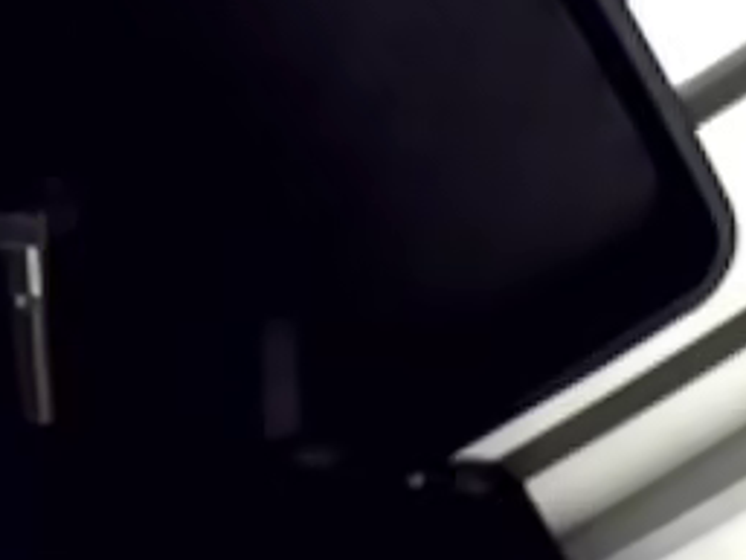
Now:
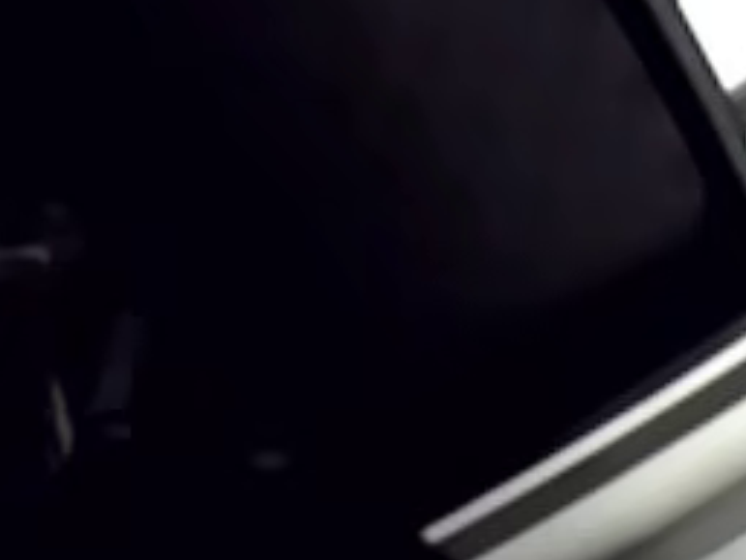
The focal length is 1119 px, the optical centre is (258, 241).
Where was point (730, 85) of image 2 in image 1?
[677, 80]
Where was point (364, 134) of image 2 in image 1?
[342, 121]
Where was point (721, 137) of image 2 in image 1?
[669, 129]
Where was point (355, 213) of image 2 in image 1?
[333, 193]
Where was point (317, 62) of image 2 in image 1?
[300, 54]
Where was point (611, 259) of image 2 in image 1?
[569, 239]
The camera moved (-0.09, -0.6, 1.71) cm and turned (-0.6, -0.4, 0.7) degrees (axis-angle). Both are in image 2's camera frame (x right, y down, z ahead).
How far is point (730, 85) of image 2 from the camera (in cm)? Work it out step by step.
Same point in image 1: (677, 80)
Lens distortion: too large to triangulate
Depth ≈ 16.8 cm
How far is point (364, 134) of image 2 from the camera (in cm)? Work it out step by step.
Same point in image 1: (342, 121)
Lens distortion: small
Corrected for the turn = (342, 121) rotated by (0.6, 0.4, -0.7) degrees = (348, 108)
Shift in y = 108 - 134 = -26 px
Pixels from centre = 108 - 241 = -133 px
Depth = (focal length · move down - pixels from centre · move ahead) / shift = (1119 · (-0.6) - (-133) · 1.71) / (-26) = (-671.4 - (-227.43)) / (-26) = -443.97 / (-26) = 17.1 cm
